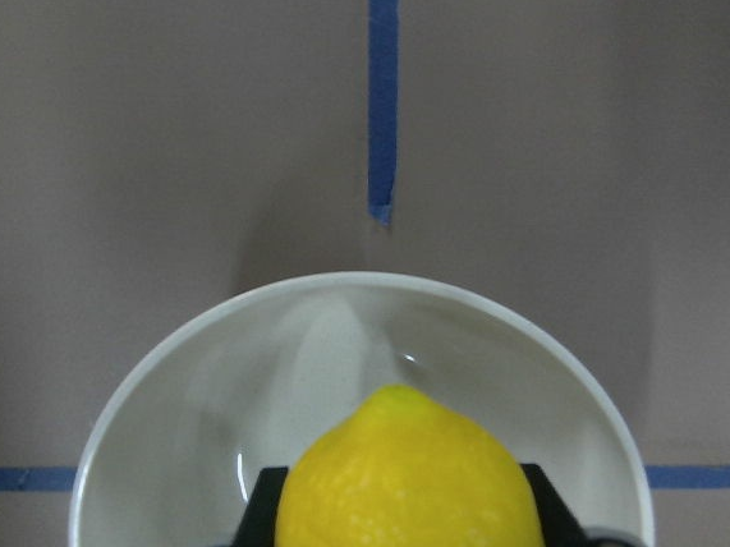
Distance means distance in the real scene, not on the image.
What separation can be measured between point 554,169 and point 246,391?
0.13 m

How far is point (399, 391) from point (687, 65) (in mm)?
156

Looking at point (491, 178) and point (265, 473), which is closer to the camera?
point (265, 473)

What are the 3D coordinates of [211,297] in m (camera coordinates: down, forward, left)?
(0.009, 0.217, 0.056)

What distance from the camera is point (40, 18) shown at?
0.20 meters

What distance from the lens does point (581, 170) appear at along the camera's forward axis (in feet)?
0.69

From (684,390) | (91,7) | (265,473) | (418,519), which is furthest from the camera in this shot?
(684,390)

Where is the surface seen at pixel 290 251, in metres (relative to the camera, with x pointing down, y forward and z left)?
(-0.008, 0.214, 0.027)

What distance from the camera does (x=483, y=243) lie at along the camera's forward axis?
8.40 inches

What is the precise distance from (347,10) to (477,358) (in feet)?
0.43

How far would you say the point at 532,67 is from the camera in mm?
204

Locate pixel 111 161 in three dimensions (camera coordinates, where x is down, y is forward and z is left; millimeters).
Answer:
(-40, 209, 90)

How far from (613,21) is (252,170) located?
0.435 ft

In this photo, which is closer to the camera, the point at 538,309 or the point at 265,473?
the point at 265,473

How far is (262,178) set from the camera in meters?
0.21

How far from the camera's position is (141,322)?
0.716 feet

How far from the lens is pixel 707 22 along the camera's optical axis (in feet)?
0.66

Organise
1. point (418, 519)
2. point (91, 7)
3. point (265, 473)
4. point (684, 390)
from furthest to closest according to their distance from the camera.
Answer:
1. point (684, 390)
2. point (91, 7)
3. point (265, 473)
4. point (418, 519)

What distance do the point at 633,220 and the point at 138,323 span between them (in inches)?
7.18

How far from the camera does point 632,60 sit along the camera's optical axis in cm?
20.4

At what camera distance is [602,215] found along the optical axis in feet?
0.69

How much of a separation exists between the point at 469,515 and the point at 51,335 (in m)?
0.18
